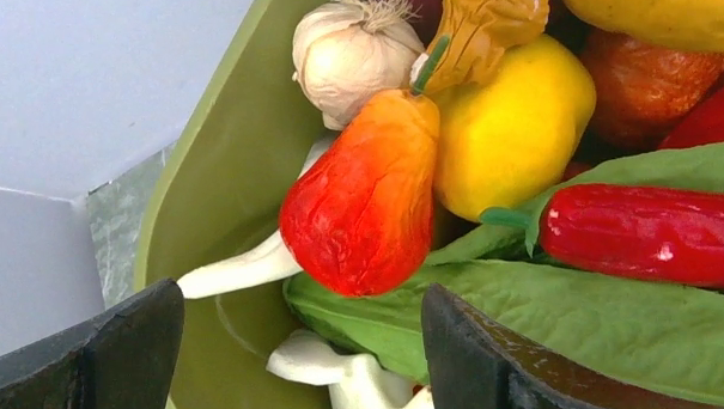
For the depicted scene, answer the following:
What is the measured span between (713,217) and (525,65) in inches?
2.95

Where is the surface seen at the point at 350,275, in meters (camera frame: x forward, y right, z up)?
(0.183, -0.005, -0.025)

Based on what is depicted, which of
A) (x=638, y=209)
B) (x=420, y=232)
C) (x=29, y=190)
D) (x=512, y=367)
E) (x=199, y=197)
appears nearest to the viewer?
(x=512, y=367)

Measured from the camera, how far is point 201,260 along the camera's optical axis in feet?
0.730

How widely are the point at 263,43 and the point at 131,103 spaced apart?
23.8 cm

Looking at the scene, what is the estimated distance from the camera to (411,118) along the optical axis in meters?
0.174

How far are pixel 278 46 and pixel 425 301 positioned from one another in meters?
0.113

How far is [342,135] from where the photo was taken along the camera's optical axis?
0.184 m

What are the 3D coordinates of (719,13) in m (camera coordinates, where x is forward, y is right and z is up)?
(0.148, 0.096, 0.051)

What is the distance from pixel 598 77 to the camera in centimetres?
20.8

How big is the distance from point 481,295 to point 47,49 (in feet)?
0.956

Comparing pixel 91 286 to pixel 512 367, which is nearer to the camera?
pixel 512 367

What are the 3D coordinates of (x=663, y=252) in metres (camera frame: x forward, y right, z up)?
(0.163, 0.091, -0.015)

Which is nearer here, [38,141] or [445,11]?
[445,11]

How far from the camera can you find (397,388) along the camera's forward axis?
21.9cm

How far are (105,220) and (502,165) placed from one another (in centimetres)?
41.8

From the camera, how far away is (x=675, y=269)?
6.42 inches

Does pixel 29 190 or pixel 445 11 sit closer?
pixel 445 11

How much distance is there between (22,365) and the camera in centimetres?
8.0

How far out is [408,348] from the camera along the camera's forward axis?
0.674 feet

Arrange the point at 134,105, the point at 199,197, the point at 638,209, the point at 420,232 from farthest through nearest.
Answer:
the point at 134,105 > the point at 199,197 > the point at 420,232 > the point at 638,209

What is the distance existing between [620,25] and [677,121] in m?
0.054

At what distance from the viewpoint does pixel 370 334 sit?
219mm
